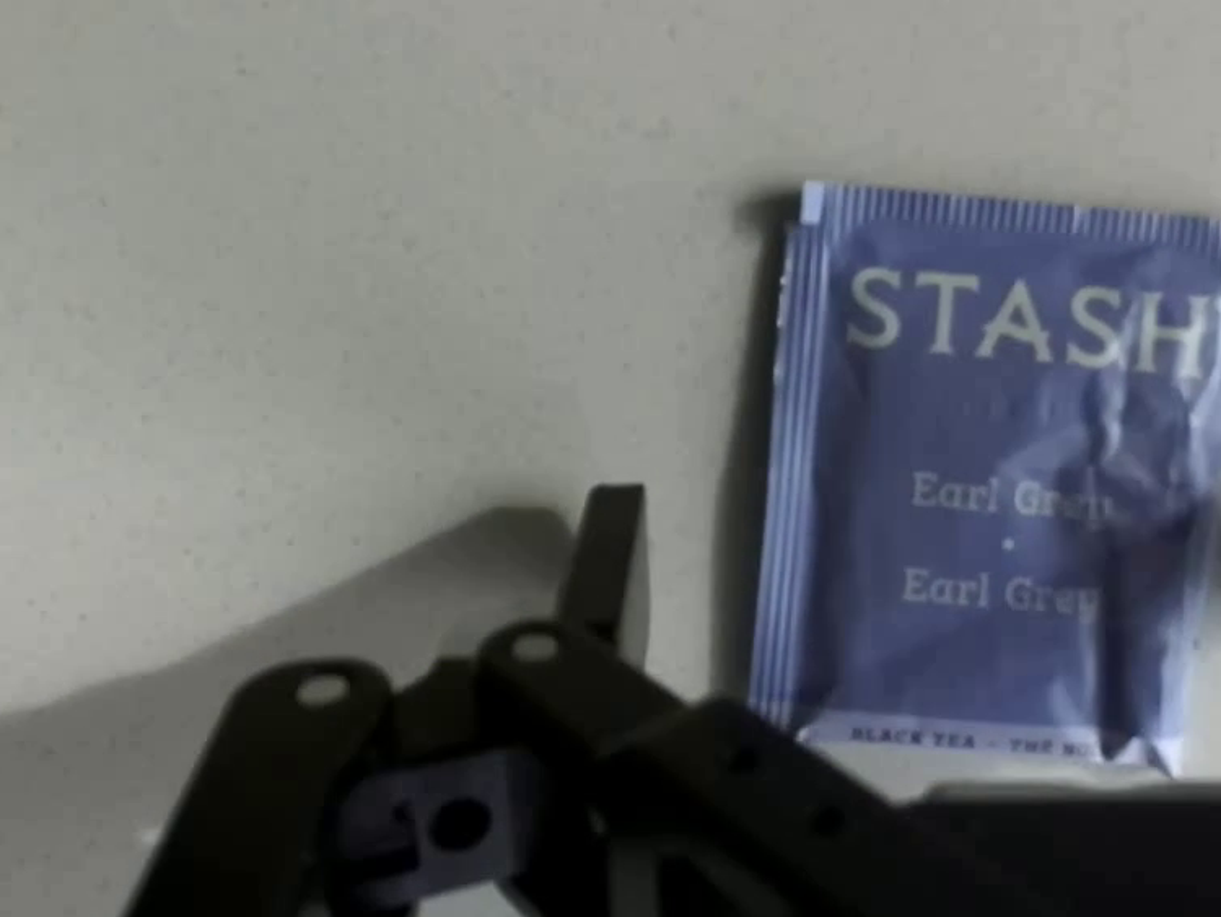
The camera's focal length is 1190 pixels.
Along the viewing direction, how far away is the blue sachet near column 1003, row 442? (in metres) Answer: I'd say 0.161 metres.
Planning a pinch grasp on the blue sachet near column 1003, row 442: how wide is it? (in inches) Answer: Close to 2.4 inches.
